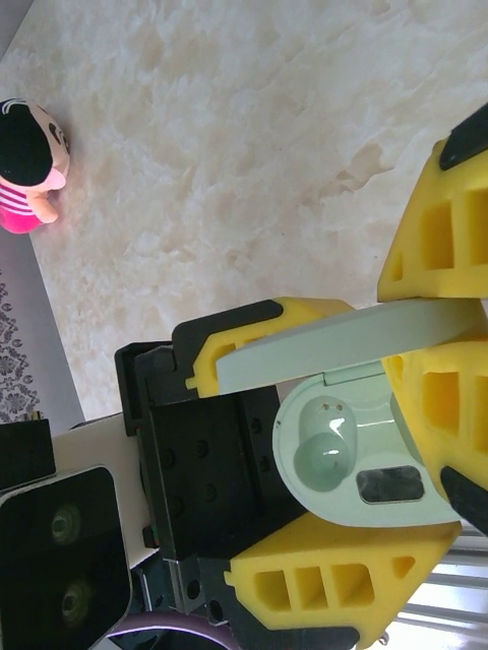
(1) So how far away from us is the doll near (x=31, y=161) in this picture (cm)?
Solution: 48.0
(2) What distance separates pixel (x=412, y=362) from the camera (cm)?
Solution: 7.3
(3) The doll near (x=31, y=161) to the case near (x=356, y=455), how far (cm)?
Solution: 53.1
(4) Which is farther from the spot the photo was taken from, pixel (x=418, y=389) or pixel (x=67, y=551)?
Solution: pixel (x=67, y=551)
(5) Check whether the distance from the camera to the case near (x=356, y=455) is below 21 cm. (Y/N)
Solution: Y
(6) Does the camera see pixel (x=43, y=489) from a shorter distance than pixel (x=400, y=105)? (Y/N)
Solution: Y
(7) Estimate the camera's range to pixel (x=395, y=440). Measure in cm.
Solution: 9.6
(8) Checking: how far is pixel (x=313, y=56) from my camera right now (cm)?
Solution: 32.2
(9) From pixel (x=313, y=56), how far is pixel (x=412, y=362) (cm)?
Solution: 33.7
